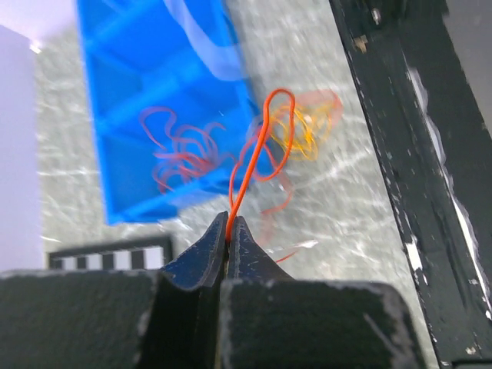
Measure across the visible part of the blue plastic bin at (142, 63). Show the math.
Real size: about 24.7 cm
Edges: (92, 114), (251, 92)
Apparent size = sqrt((251 - 92)^2 + (114 - 92)^2) = 161 px
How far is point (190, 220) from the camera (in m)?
0.50
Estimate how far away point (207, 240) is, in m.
0.11
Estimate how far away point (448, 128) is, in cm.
35.4
